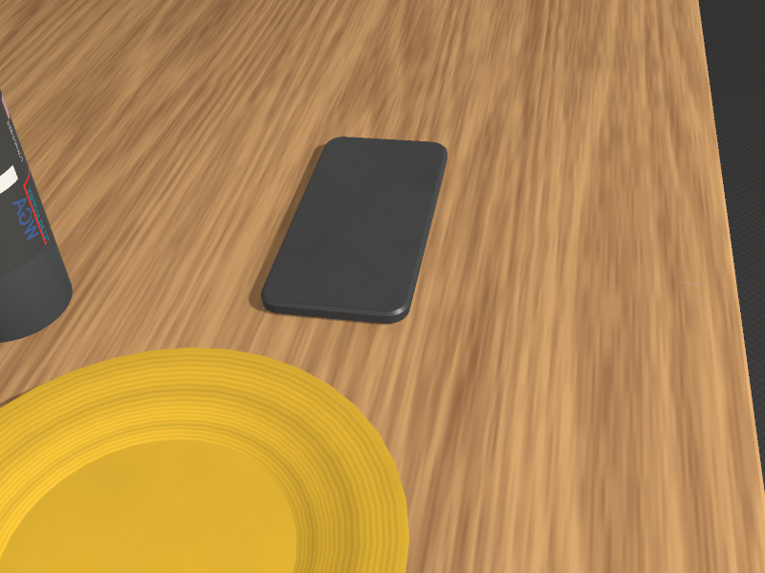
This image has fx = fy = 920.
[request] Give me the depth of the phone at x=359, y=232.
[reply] 495 mm.
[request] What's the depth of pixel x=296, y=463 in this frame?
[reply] 379 mm.
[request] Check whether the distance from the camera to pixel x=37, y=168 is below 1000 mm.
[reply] Yes.
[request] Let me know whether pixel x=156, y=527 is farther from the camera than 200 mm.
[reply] Yes.
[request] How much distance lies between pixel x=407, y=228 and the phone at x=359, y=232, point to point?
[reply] 26 mm.
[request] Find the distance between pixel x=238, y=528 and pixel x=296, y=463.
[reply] 35 mm.
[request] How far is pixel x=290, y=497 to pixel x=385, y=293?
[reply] 124 mm.
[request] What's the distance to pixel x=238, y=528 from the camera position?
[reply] 362 mm.
